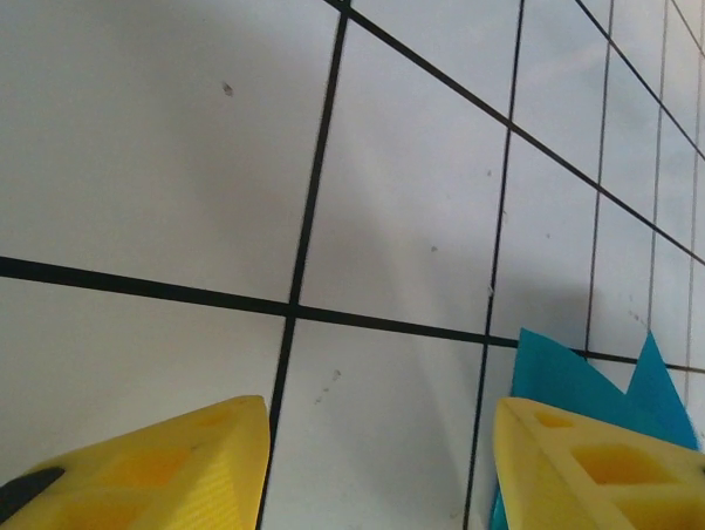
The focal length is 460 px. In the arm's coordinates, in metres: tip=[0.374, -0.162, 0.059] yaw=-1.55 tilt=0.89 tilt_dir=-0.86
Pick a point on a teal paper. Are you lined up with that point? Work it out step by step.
Teal paper: pixel (553, 376)
Where the gripper would land, going straight down: (258, 380)
Error right in the picture ≈ 0.156 m
Error up in the picture ≈ -0.020 m
Picture right, in the arm's axes = (cos(yaw), sin(yaw)) = (cos(-1.55), sin(-1.55)) = (0.021, -1.000)
Picture up, in the arm's axes = (-sin(yaw), cos(yaw)) = (1.000, 0.021)
Move = error right × picture right + error up × picture up = 0.156 × (0.021, -1.000) + (-0.020) × (1.000, 0.021) = (-0.017, -0.156) m
Goal = tip + move = (0.374, -0.162) + (-0.017, -0.156) = (0.357, -0.318) m
Length of the move = √((-0.017)² + (-0.156)²) = 0.157 m
Lined up (within 0.02 m)? 0.157 ≥ 0.02, so no
